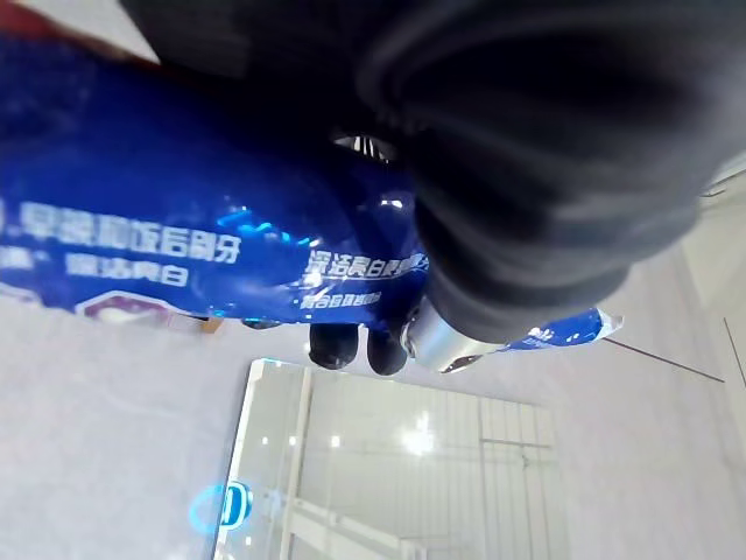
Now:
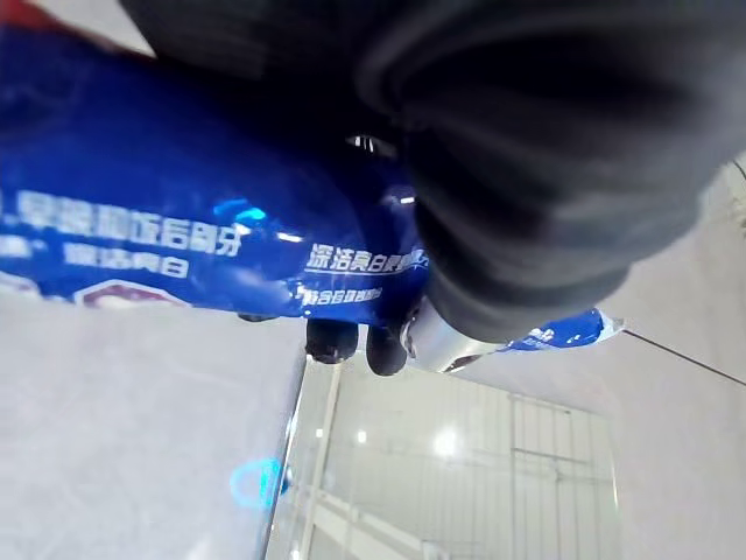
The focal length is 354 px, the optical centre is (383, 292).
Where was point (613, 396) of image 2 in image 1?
[575, 381]
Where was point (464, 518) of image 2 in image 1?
[439, 511]
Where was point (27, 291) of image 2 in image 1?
moved
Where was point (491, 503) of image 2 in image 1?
[464, 494]
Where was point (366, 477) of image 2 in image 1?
[342, 481]
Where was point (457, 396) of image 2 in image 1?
[427, 394]
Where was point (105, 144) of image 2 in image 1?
moved
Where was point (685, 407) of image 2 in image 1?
[643, 387]
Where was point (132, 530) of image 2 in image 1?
out of view
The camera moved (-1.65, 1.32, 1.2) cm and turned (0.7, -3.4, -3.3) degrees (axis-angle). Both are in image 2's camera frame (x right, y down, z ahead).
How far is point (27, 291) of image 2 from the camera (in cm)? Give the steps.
In image 1: it moved, so can't triangulate
Depth by eye ≈ 7.1 cm
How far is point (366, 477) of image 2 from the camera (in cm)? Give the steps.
In image 1: (342, 481)
Lens distortion: small
With the camera's turn undone = (342, 481) rotated by (-0.7, 3.4, 3.3) degrees = (352, 483)
Disparity in x = 352 - 366 = -14 px
Pixels from centre = 352 - 383 = -31 px
Depth = (focal length · move right - pixels from centre · move ahead) / disparity = (354 · (-1.65) - (-31) · 1.2) / (-14) = (-584.1 - (-37.2)) / (-14) = -546.9 / (-14) = 39.1 cm
